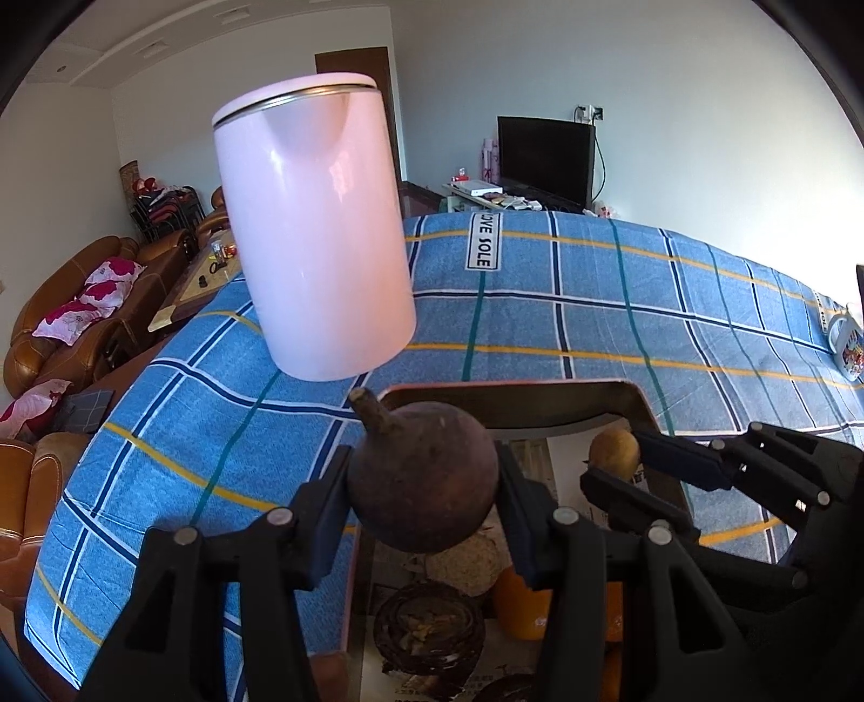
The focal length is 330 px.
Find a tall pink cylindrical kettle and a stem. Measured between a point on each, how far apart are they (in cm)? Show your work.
Tall pink cylindrical kettle: at (304, 154), depth ~ 14.8 cm
Stem: at (376, 418), depth ~ 8.9 cm
Offset in the image plane ~ 14.4 cm
Depth offset = 14.8 - 8.9 = 5.9 cm
Straight-line distance = sqrt(offset in the image plane**2 + depth offset**2) = sqrt(14.4**2 + 5.9**2) = 15.6 cm
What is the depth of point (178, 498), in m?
0.168
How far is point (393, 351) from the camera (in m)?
0.270
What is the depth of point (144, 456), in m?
0.171
